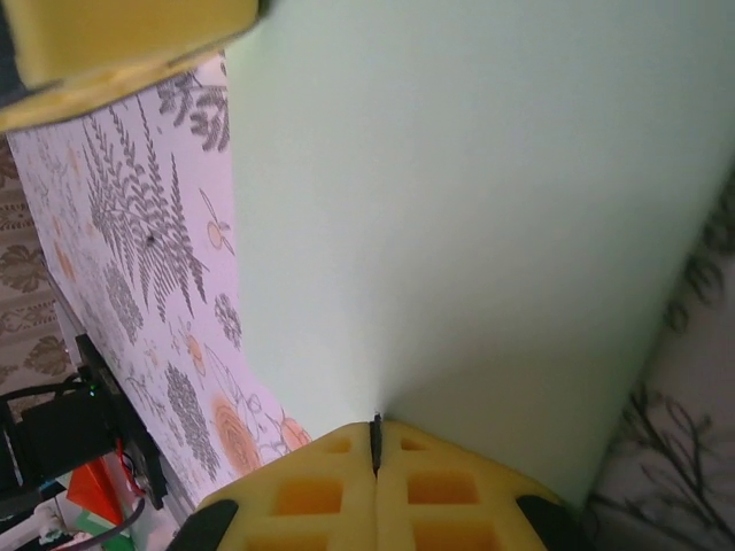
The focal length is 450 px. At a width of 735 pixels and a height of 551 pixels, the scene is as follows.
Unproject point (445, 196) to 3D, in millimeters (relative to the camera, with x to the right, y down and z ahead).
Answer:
(11, -11, 65)

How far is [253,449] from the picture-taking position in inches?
6.39

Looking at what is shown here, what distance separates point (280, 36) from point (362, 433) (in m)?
0.075

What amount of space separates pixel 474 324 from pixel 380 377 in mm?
29

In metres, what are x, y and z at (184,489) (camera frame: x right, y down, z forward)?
(-0.122, 0.140, 0.290)

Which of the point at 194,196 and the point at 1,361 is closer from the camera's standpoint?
the point at 194,196

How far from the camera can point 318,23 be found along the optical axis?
74 millimetres

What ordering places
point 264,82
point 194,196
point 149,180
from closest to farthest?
point 264,82 < point 194,196 < point 149,180

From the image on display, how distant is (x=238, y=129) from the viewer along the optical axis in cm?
10.4

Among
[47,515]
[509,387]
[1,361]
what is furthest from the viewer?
[1,361]

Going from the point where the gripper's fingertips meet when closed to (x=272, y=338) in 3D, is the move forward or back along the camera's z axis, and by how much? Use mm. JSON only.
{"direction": "forward", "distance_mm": 29}

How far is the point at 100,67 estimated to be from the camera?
0.224 ft

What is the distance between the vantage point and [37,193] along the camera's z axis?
0.423m

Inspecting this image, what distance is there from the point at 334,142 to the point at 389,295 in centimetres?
2.9

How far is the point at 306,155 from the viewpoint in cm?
8.7

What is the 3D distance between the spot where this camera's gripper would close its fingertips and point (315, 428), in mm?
30

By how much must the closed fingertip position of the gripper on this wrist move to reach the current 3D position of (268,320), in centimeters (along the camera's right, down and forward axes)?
(-2.9, -2.3, 2.8)

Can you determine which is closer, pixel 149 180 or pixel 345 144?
pixel 345 144

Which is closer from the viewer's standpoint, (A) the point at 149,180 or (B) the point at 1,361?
(A) the point at 149,180

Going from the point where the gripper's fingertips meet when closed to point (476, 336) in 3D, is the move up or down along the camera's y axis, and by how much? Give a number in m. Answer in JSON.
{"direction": "up", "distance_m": 0.026}

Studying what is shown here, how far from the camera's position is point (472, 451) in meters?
0.076

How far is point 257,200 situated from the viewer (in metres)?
0.106

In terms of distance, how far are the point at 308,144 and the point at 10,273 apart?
67.2 cm

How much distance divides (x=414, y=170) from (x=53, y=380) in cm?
78.9

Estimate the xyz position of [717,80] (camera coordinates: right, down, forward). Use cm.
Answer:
(3.1, -1.7, 3.9)

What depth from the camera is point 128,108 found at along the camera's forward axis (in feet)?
0.519

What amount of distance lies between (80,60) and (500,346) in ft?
0.247
